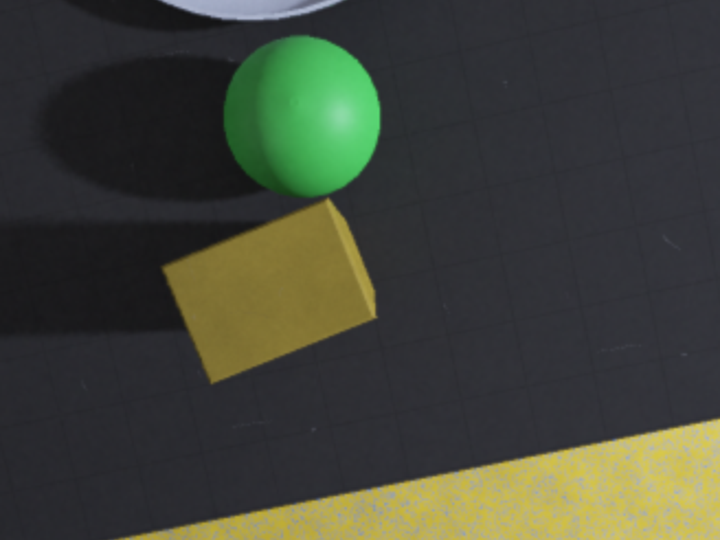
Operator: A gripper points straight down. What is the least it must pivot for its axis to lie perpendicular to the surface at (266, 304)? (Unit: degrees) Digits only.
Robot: 0
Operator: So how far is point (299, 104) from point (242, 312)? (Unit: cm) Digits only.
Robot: 11
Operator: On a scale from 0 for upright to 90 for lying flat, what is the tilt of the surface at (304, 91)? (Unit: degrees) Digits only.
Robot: 80
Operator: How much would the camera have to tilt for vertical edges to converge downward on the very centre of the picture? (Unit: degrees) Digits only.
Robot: 2
